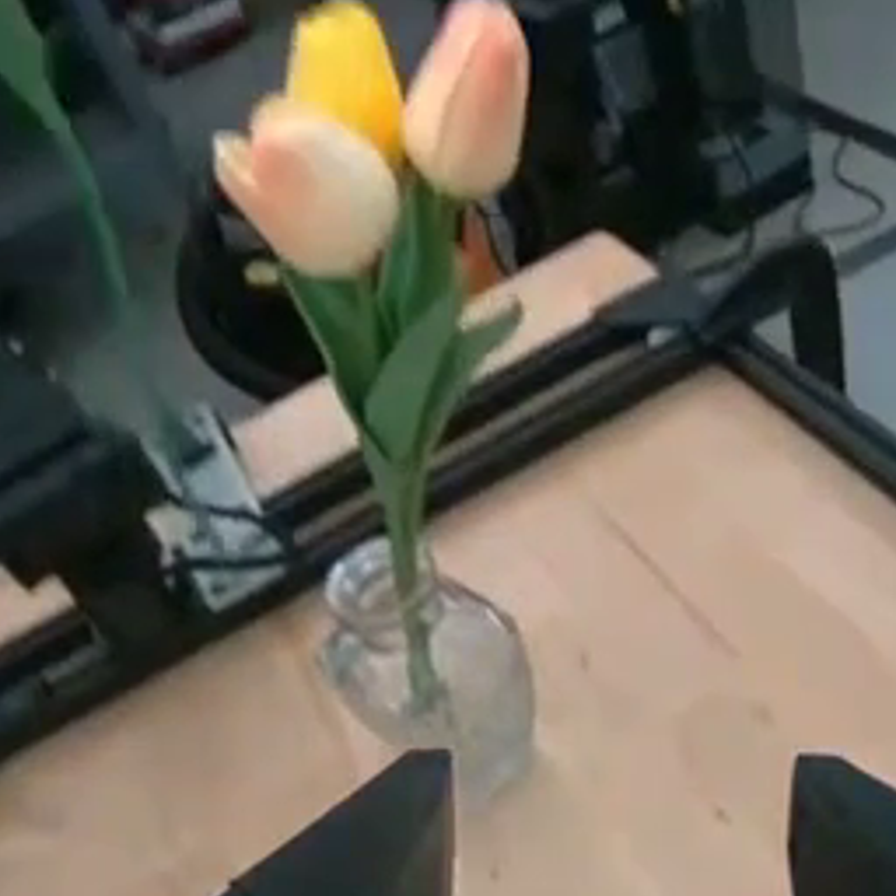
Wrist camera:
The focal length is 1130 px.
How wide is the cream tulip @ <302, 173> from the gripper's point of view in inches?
1.6
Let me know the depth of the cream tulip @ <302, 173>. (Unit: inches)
10.8
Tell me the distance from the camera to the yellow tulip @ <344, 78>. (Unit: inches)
11.7
